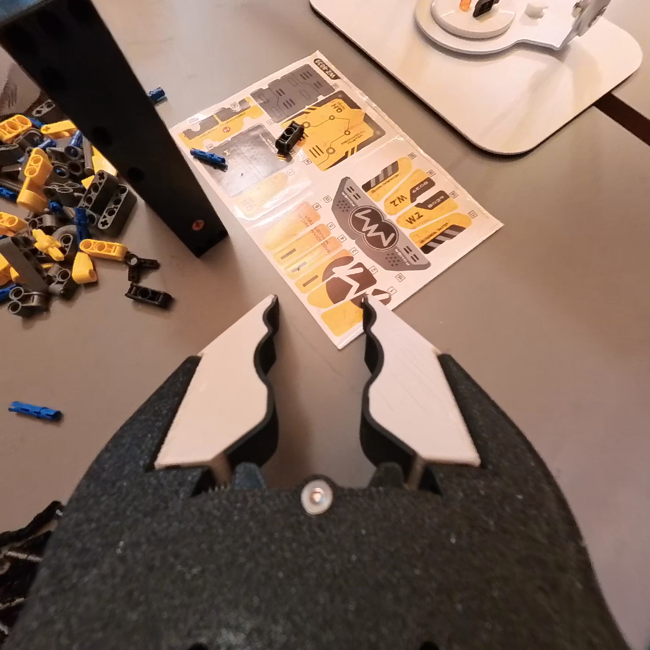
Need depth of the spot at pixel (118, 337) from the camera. The camera is 5.9 in from the spot at pixel (118, 337).
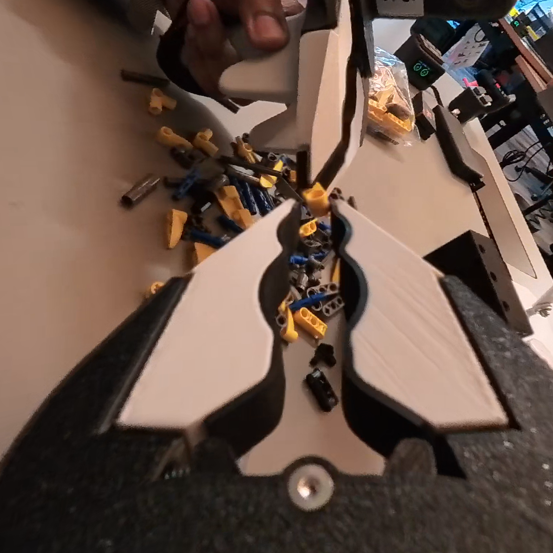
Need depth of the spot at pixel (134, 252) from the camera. The camera is 8.0 in from the spot at pixel (134, 252).
